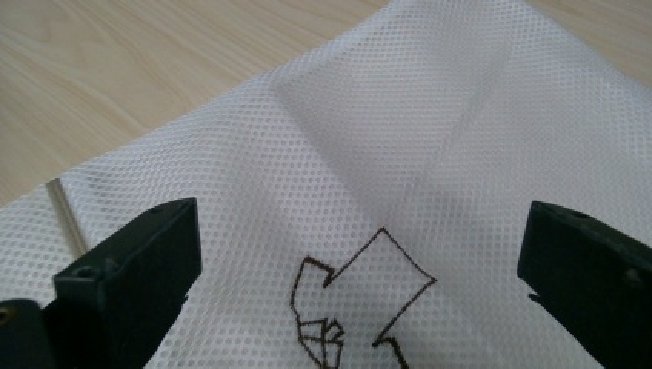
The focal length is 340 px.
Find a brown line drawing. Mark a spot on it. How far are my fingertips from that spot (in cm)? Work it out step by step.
Where the fingertips would meet: at (352, 203), depth ≈ 11.2 cm
Brown line drawing: at (354, 300), depth ≈ 14.7 cm
Forward = object depth − fingertip depth = 14.7 − 11.2 = 3.5 cm
Right of the fingertips ≈ 0.4 cm
Down from the fingertips ≈ 4.5 cm
Total distance = √(forward² + right² + down²) = √(3.5² + 0.4² + 4.5²) = 5.7 cm
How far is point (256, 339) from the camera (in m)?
0.140
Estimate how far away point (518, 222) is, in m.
0.162
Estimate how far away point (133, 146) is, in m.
0.182
